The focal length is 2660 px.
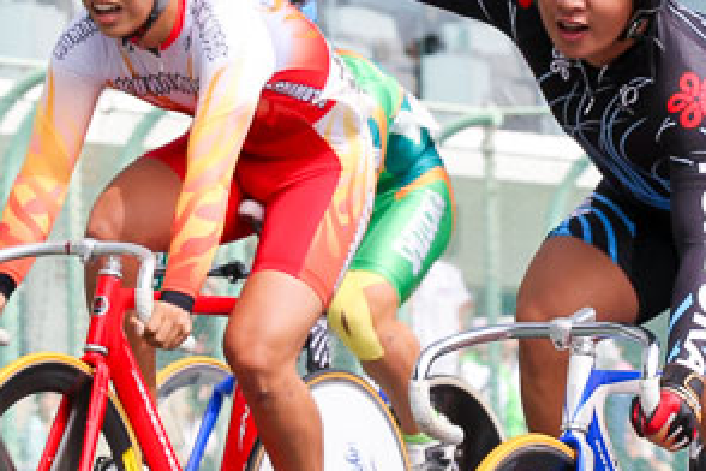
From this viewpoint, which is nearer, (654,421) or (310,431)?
(654,421)

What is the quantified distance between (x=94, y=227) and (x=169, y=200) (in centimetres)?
22

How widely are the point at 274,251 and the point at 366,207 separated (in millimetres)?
352

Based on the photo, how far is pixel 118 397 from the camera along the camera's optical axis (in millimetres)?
6350

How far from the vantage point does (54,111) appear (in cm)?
659

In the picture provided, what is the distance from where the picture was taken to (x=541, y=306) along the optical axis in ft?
19.2

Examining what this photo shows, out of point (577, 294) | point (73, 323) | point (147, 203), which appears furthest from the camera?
point (73, 323)

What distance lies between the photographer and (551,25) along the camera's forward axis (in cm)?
541

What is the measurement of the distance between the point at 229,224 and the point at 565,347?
2.11 meters

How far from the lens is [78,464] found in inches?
244

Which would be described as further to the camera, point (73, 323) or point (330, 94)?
point (73, 323)

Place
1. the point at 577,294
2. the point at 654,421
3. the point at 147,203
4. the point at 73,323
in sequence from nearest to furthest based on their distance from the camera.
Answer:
the point at 654,421 → the point at 577,294 → the point at 147,203 → the point at 73,323

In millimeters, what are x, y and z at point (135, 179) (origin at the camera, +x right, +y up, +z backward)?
(-563, 146, -6970)

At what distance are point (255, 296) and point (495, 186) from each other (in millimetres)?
6884

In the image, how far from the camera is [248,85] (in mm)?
6388

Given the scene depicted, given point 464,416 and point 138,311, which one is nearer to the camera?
point 138,311

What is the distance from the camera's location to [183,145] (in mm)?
7145

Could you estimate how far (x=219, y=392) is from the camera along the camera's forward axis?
740cm

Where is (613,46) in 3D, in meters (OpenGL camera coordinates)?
(0.53, 0.39, -5.43)

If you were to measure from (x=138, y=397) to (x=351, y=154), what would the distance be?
0.91m

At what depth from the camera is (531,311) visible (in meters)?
5.86

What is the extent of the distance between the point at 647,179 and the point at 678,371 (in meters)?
0.76

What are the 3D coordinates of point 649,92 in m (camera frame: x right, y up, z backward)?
(0.61, 0.30, -5.47)
